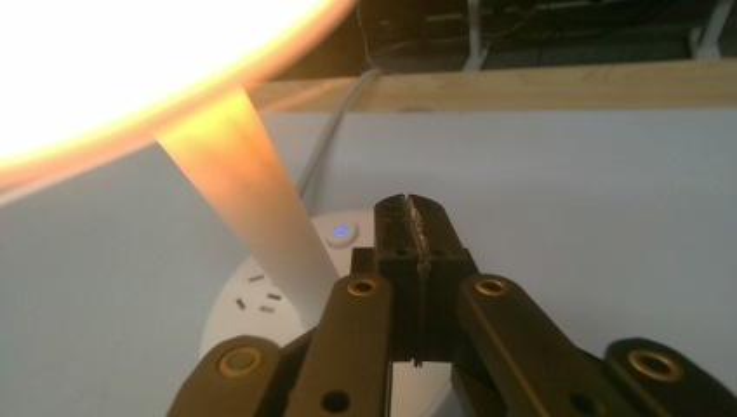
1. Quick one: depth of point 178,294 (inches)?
Point 178,294 lies at roughly 9 in from the camera.
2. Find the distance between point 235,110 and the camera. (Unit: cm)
Point 235,110 is at a depth of 9 cm.
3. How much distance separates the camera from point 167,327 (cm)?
Point 167,327 has a depth from the camera of 21 cm.
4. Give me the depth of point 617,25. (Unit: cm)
Point 617,25 has a depth from the camera of 149 cm.
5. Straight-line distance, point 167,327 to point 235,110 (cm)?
distance from point 167,327 to point 235,110 is roughly 17 cm
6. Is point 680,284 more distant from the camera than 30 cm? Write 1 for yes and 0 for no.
0
